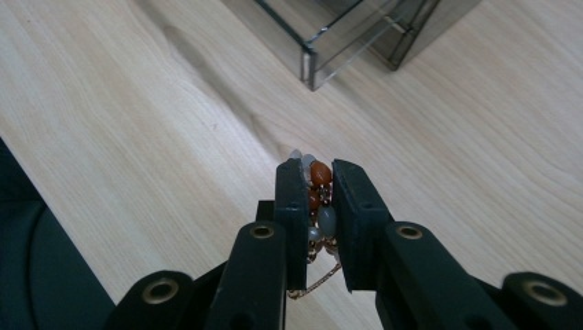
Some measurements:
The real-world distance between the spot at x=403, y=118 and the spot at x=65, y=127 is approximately 22.8 centimeters.
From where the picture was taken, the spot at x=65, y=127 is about 19.8 centimeters away.
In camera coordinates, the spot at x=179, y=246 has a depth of 17.9 centimeters.
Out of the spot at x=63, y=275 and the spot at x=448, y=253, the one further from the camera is the spot at x=63, y=275.
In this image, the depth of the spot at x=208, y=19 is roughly 22.3 centimeters.
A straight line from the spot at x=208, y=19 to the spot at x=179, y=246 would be 16.4 centimeters long.
